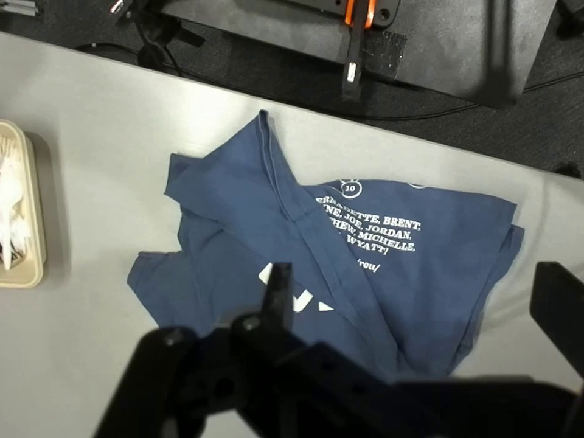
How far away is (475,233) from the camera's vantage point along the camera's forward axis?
0.543 meters

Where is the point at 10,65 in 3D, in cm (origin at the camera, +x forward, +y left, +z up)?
(61.2, 36.5, 20.1)

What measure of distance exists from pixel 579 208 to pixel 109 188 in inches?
24.31

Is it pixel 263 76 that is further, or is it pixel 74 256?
pixel 263 76

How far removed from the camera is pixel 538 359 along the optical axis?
588 mm

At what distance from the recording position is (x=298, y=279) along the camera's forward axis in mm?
582

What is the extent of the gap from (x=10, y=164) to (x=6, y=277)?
0.512 ft

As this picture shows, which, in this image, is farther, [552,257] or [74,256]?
[74,256]

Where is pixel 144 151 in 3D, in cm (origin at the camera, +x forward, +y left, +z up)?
(61.1, 19.5, 9.0)

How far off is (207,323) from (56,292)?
24.2 cm

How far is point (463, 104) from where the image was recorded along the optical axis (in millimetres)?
1208

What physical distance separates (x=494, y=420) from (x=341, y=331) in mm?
532

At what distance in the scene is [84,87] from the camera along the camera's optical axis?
60.2cm

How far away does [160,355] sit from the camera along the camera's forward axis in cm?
10.4

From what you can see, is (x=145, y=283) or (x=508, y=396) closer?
(x=508, y=396)

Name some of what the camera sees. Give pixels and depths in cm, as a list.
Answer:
- printed names (375, 230): 56.7 cm
- blue T-shirt (298, 243): 58.1 cm

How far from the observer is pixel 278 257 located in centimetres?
59.3

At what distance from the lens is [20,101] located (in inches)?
24.51
